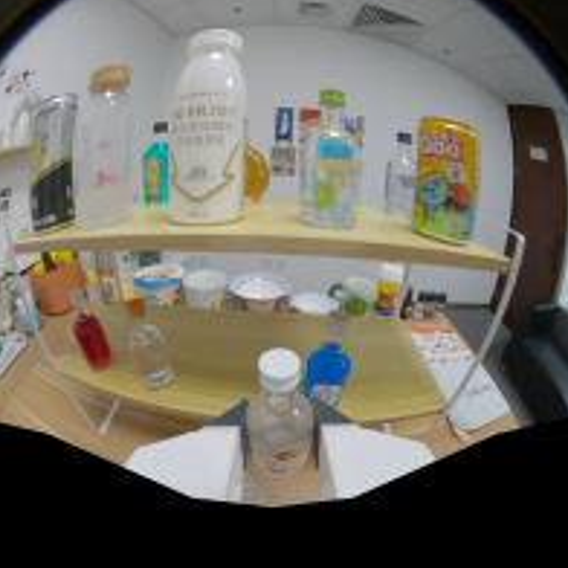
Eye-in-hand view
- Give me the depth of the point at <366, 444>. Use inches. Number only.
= 3.0
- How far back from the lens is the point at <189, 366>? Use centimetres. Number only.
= 26.3
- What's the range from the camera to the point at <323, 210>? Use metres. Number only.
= 0.151
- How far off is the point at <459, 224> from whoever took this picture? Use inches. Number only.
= 5.6
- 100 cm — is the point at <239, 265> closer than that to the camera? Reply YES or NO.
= NO
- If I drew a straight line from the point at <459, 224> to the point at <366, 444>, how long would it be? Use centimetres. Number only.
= 15.1
